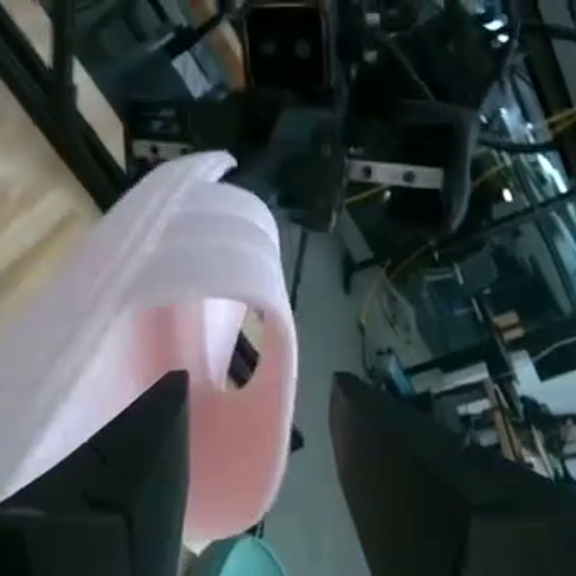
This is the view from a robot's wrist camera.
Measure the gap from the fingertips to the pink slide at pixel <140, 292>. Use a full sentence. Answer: The Euclidean distance from the gripper fingertips to the pink slide at pixel <140, 292> is 62 mm.
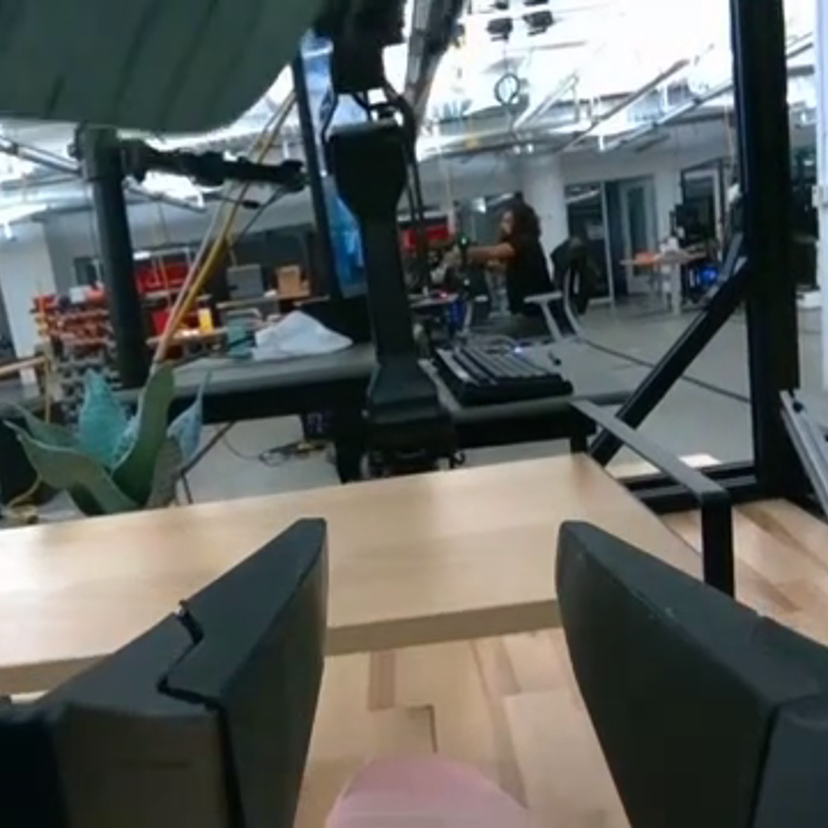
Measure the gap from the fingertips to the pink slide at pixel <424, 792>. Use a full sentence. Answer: The Euclidean distance from the gripper fingertips to the pink slide at pixel <424, 792> is 323 mm.
